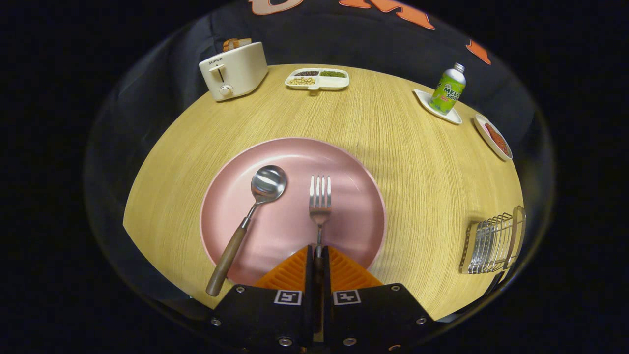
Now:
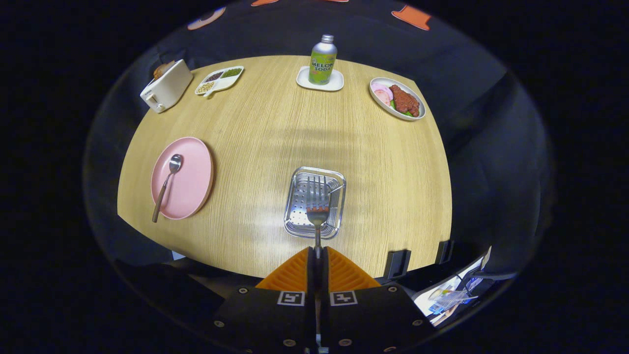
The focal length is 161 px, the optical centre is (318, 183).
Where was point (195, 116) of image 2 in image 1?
[297, 114]
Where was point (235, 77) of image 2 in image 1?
[344, 80]
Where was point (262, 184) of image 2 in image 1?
[438, 231]
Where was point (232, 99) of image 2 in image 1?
[354, 104]
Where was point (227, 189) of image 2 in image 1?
[393, 241]
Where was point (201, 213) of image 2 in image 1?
hidden
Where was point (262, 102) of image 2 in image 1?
[401, 119]
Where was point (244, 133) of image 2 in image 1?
[400, 155]
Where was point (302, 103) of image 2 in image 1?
[441, 131]
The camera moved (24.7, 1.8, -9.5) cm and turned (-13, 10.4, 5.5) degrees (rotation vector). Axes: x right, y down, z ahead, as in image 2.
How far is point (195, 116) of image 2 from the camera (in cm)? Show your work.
Match in image 1: (297, 114)
Lens distortion: too large to triangulate
Depth by eye ~ 31.8 cm
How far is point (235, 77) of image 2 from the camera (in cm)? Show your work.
Match in image 1: (344, 80)
Lens distortion: too large to triangulate
Depth by eye ~ 34.7 cm
